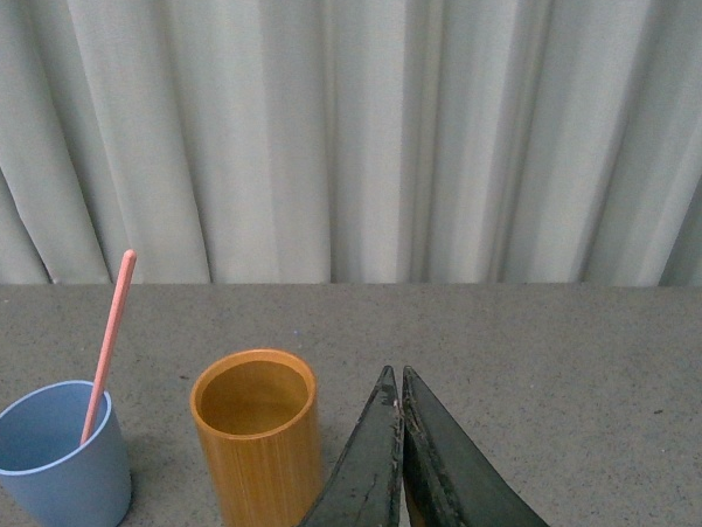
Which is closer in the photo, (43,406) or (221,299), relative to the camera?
(43,406)

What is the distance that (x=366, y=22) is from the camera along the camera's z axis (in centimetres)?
51.2

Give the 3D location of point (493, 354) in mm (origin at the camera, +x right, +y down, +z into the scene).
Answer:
(161, 103, 522)

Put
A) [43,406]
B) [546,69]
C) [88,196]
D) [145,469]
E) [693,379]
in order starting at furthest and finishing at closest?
[88,196]
[546,69]
[693,379]
[145,469]
[43,406]

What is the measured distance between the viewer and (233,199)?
609 millimetres

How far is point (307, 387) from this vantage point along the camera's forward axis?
1.013 ft

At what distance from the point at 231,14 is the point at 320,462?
0.45 meters

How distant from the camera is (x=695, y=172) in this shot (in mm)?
570

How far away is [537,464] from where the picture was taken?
0.40m

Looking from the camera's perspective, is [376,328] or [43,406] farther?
[376,328]

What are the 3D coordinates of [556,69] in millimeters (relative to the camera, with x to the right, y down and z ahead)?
(244, -230, 555)

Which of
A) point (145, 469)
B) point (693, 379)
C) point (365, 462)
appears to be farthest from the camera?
point (693, 379)

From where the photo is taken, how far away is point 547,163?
0.61 meters

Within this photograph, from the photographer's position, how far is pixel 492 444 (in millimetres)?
417

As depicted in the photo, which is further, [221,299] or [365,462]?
[221,299]

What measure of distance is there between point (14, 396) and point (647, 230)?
788 millimetres

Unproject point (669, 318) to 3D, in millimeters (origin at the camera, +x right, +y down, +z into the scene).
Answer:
(404, 70, 584)

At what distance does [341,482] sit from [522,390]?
45.5 cm

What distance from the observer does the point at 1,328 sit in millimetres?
566

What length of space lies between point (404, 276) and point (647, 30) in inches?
15.70

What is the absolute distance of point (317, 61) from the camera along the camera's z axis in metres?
0.53

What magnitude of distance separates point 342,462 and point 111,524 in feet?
1.20

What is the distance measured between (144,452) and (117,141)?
0.35 m
